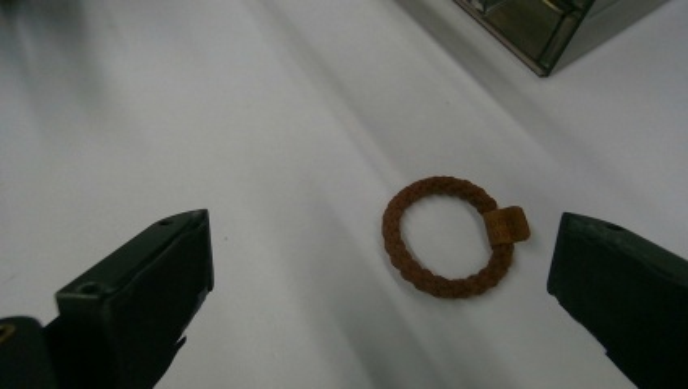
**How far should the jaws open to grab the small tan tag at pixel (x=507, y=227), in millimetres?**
15

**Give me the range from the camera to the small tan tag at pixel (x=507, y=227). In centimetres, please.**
14

